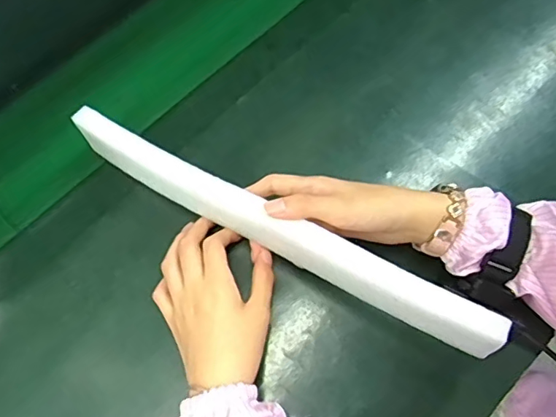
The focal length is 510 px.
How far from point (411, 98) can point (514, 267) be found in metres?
0.192

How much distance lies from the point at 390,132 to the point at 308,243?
0.177 metres

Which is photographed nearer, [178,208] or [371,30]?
[178,208]

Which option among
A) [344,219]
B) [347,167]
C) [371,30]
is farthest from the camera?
[371,30]

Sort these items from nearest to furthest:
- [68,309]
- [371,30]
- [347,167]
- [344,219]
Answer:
1. [344,219]
2. [68,309]
3. [347,167]
4. [371,30]

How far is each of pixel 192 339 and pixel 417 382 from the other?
186 millimetres

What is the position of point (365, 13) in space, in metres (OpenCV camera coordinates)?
(0.091, -0.204, 0.538)

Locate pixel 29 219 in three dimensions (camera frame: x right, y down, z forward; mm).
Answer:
(-230, 10, 477)

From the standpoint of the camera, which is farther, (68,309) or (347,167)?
(347,167)

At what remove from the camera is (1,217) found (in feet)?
1.577

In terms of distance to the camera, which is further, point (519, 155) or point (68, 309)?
point (519, 155)

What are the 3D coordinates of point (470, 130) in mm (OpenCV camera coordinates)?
(186, -75, 495)

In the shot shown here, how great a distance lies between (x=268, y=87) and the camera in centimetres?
51.3

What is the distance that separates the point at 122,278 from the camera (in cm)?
44.5

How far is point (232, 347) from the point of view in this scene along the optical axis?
37.1 centimetres

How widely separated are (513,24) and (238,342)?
43.1 centimetres

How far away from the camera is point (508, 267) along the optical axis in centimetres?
39.9

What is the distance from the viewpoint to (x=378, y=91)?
1.659ft

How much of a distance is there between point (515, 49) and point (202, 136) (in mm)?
332

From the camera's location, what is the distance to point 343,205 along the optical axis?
38.2 centimetres

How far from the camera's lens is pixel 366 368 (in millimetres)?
422

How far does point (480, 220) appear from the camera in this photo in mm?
388

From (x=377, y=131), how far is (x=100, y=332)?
309 millimetres
